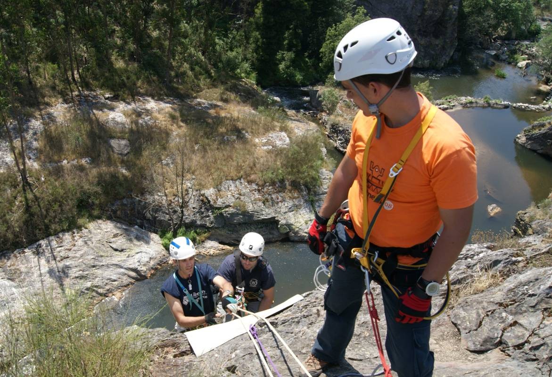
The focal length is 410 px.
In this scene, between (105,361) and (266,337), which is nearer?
(105,361)

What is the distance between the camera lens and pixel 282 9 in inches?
898

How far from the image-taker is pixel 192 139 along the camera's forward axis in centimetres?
1293

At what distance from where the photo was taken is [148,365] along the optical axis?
10.5 feet

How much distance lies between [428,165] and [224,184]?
9.89 meters

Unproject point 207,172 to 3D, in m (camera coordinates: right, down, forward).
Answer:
(-1.95, -0.46, 11.78)

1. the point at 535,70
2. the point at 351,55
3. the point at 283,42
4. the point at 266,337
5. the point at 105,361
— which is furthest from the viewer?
the point at 535,70

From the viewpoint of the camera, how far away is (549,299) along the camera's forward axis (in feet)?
11.8

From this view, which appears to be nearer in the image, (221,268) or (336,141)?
(221,268)

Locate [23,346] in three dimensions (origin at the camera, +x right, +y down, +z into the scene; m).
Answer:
(-1.71, 1.07, 2.80)

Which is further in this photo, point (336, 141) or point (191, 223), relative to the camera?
point (336, 141)

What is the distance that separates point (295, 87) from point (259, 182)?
46.9 feet

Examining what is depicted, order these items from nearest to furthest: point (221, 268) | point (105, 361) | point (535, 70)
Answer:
point (105, 361) → point (221, 268) → point (535, 70)

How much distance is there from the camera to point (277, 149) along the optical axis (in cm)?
1322

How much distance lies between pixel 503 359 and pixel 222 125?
39.7ft

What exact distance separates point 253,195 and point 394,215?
370 inches

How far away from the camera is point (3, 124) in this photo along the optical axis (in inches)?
443

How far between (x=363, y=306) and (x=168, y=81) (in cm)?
1524

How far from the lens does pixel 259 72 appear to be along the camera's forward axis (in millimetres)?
23984

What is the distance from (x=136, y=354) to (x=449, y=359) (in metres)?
2.54

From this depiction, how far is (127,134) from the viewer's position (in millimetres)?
12555

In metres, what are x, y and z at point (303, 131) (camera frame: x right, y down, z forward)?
(1.05, -2.17, 15.59)

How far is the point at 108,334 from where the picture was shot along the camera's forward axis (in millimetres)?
2961
